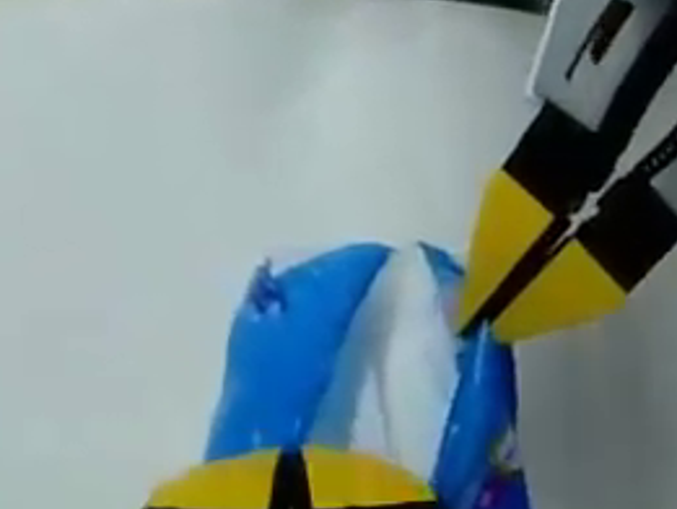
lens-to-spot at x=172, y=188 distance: 11.9 inches.
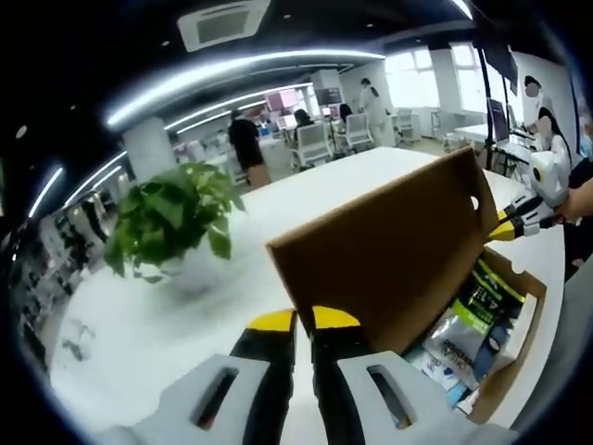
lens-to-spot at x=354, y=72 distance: 189.4 inches.
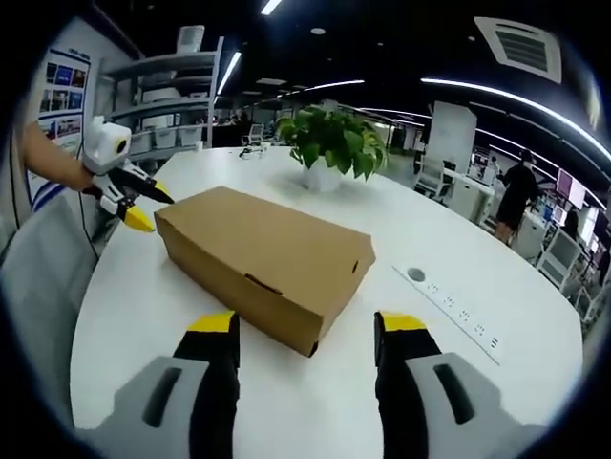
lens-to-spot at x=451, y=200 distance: 92.6 inches.
